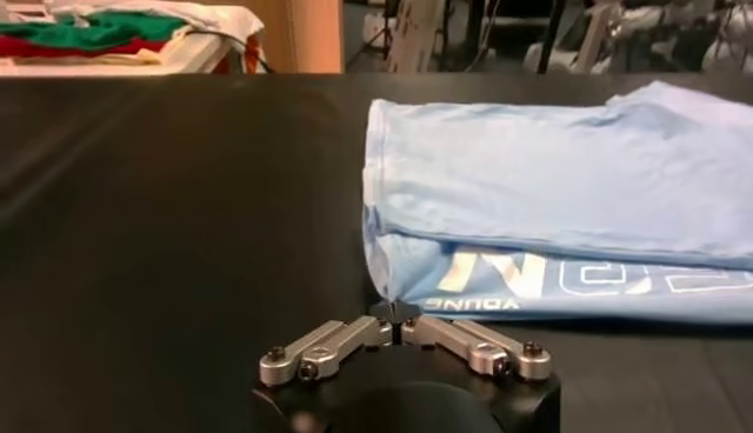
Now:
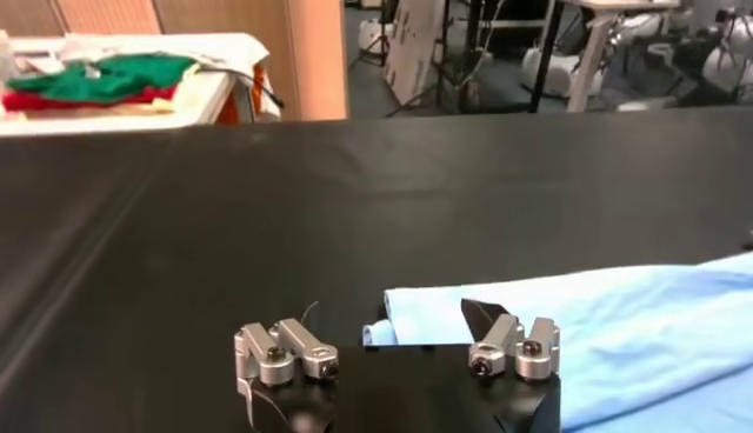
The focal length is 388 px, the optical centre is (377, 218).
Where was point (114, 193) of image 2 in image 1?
[91, 124]
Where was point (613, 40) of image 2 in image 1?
[613, 32]
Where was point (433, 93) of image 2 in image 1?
hidden
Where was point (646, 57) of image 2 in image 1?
[649, 55]
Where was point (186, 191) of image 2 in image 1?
[162, 123]
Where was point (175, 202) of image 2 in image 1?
[150, 132]
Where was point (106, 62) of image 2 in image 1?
[96, 16]
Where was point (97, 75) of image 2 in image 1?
[85, 26]
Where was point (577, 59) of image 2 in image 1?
[577, 53]
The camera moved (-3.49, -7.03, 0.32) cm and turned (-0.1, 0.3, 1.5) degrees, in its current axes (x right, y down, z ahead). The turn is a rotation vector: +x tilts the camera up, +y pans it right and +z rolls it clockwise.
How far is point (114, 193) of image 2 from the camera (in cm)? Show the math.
In image 1: (91, 124)
Lens distortion: small
Corrected for the turn = (91, 124) rotated by (0.1, -0.3, -1.5) degrees = (85, 130)
Parallax in y = 130 - 193 = -63 px
Pixels from centre = 130 - 218 = -88 px
Depth = (focal length × move down - pixels from centre × move ahead) / parallax = (388 × (-7.03) - (-88) × 0.32) / (-63) = (-2727.64 - (-28.16)) / (-63) = -2699.48 / (-63) = 42.8 cm
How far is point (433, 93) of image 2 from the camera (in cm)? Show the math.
In image 1: hidden, so can't triangulate
Depth ≈ 241.8 cm
